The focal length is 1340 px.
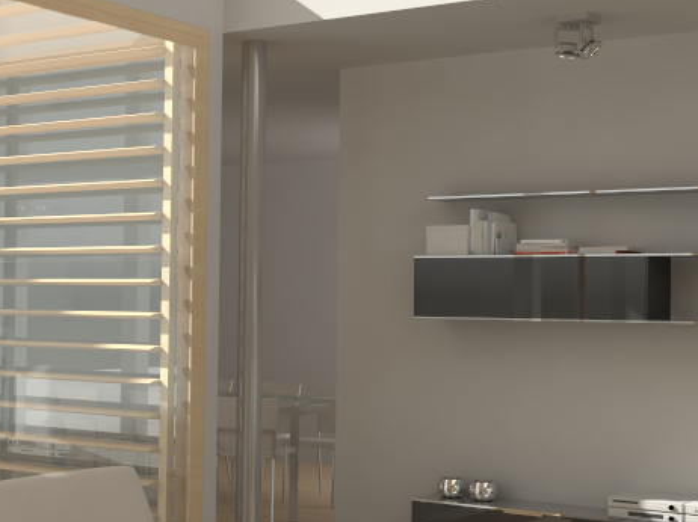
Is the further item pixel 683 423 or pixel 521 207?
pixel 521 207

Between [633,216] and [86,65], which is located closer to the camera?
[86,65]

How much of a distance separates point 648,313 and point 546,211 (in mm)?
843

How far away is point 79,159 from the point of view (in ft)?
18.2

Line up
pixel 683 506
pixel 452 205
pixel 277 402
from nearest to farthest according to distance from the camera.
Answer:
pixel 683 506
pixel 452 205
pixel 277 402

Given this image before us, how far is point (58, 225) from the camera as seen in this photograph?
5436 millimetres

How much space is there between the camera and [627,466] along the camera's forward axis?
6360 mm

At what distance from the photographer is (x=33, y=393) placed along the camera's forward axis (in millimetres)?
5315

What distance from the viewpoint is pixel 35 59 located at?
5.34m

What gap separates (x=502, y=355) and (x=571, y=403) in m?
0.43

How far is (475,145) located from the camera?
22.5 ft

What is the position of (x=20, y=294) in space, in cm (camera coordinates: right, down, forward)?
(-130, 13, 526)

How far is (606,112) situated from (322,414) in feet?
13.5

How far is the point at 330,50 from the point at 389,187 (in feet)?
2.68

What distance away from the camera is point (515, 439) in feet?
21.9

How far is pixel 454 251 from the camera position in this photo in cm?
658

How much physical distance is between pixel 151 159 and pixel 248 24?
849 millimetres

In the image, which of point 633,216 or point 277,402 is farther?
point 277,402

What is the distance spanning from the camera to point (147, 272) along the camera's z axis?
19.3ft

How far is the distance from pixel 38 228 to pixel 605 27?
273 centimetres

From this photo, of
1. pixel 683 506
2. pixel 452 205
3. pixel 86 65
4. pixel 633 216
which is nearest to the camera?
pixel 86 65

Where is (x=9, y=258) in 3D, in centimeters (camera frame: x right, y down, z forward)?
(-133, -1, 521)

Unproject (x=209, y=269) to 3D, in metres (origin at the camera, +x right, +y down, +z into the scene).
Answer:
(-0.66, 0.04, 6.26)
